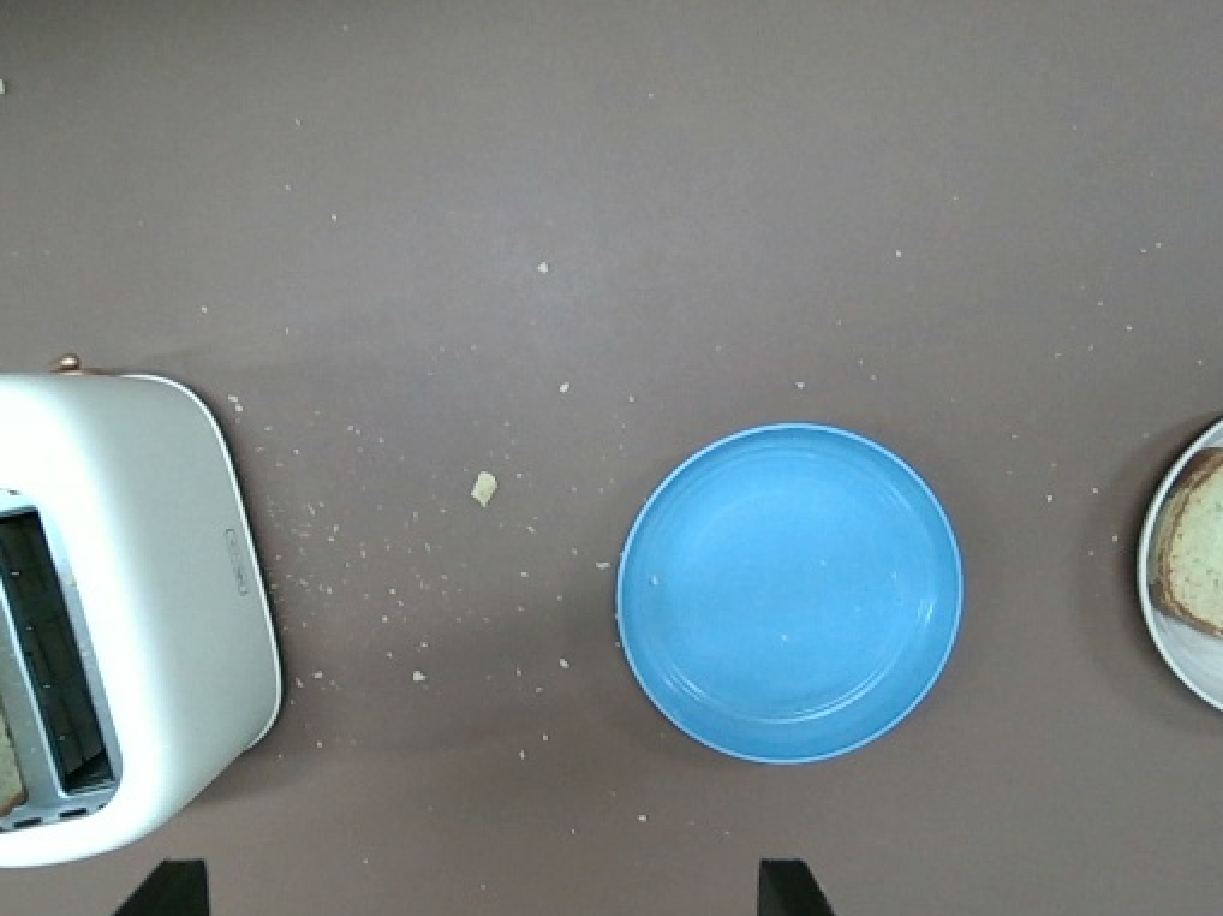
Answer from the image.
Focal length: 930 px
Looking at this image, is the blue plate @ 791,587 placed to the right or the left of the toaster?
right
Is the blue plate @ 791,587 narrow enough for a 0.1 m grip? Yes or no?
no
